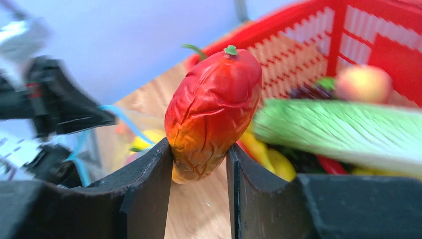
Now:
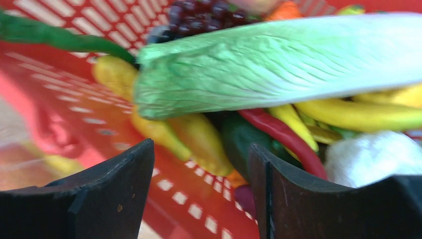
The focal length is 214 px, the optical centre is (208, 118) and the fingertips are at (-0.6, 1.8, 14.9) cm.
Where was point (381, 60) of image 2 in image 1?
out of view
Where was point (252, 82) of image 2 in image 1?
[334, 130]
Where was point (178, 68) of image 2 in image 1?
[287, 109]
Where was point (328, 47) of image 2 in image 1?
[405, 122]
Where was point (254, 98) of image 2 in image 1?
[333, 142]
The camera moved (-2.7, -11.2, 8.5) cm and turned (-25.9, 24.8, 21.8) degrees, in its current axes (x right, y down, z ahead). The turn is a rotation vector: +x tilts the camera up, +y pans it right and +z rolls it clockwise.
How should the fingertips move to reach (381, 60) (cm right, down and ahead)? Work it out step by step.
In image 1: out of view, so can't triangulate
Depth ≈ 18.5 cm
Right of the camera ≈ 15.2 cm
Down from the camera ≈ -5.0 cm
Offset = (right, down, depth) − fingertips = (15.2, -5.0, 18.5) − (-0.6, 1.8, 14.9) = (15.8, -6.8, 3.6) cm
Between the fingers? no
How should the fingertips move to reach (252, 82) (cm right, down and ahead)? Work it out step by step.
In image 1: (334, 130)
Lens distortion: small
Corrected for the turn = (334, 130) rotated by (25.9, -24.8, -21.8) degrees = (215, 4)
Parallax in y = 4 − 82 = -78 px
Pixels from centre = 4 − 118 = -114 px
Depth = (focal length × move down − pixels from centre × move ahead) ÷ parallax = (214 × (-11.2) − (-114) × 8.5) ÷ (-78) = (-2396.8 − (-969)) ÷ (-78) = -1427.8 ÷ (-78) = 18.3 cm
Right of the camera = (x − centre x) × depth ÷ focal length = (252 − 208) × 18.3 ÷ 214 = 3.8 cm
Down from the camera = (y − centre y) × depth ÷ focal length = (82 − 118) × 18.3 ÷ 214 = -3.1 cm
Offset = (right, down, depth) − fingertips = (3.8, -3.1, 18.3) − (-0.6, 1.8, 14.9) = (4.4, -4.9, 3.4) cm
Between the fingers? no
